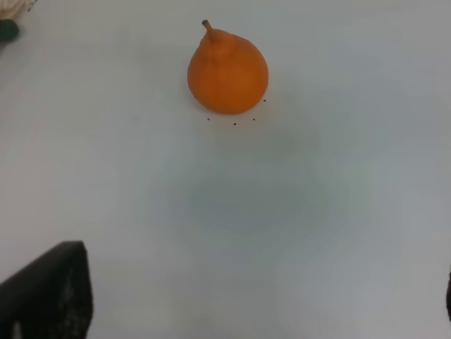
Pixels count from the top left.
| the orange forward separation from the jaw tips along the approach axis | 348 mm |
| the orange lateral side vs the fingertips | Left |
